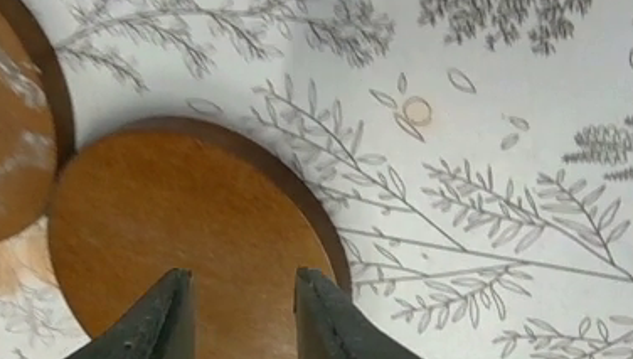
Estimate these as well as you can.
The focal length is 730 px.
Input: Distance, the spot at (260, 108) to the spot at (228, 265)? Measure in cm. Number only.
Output: 5.1
Input: Distance, the spot at (504, 321) to the spot at (352, 285)? Measure in cm. Number only.
Output: 4.5
Input: Distance, the spot at (29, 327) to the spot at (243, 107)? Measure in cm. Number only.
Output: 15.0
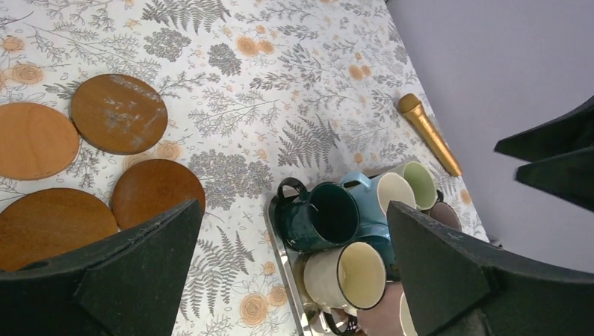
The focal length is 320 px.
Input: Distance, the spot at (166, 182) to the spot at (76, 233)? Measure in cm. Number only.
Output: 10.9
Input: Distance, the spot at (553, 276) to the spot at (110, 288)? Measure in cm. Number only.
Output: 9.8
Input: Distance, the spot at (366, 294) to the spot at (167, 237)? Measure in cm. Number only.
Output: 39.1
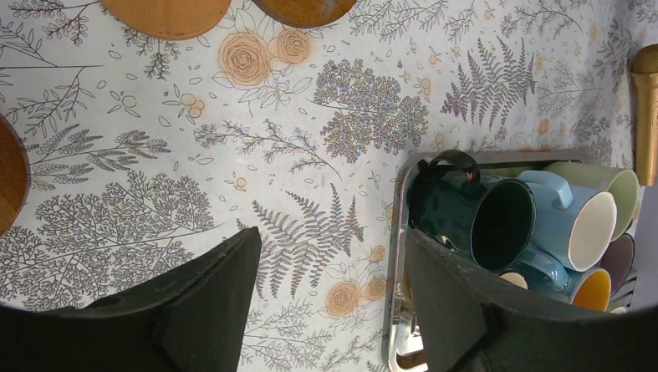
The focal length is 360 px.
Input: Distance, the spot at (119, 105) to the spot at (577, 309)? Measure in cm. Number only.
Output: 26.3
Input: Distance, the spot at (262, 369) to the spot at (420, 211)? Measure in cm. Number only.
Output: 21.2
Input: Distance, the spot at (478, 6) to the spot at (350, 126)? Measure in cm. Number only.
Output: 19.3
